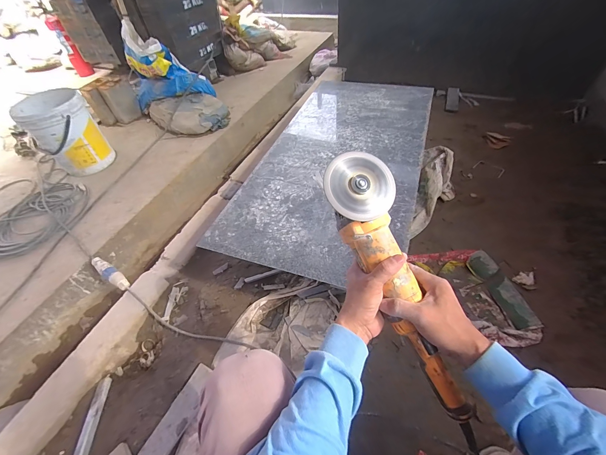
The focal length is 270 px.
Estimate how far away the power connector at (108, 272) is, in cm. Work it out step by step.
Edge pixels: (92, 259), (127, 289)
True size ~ 18.3 cm
Size in the image = sqrt((127 - 92)**2 + (289 - 259)**2) = 46 px
Depth = focal length * true size / size in the image = 270 * 18.3 / 46 = 107.4 cm
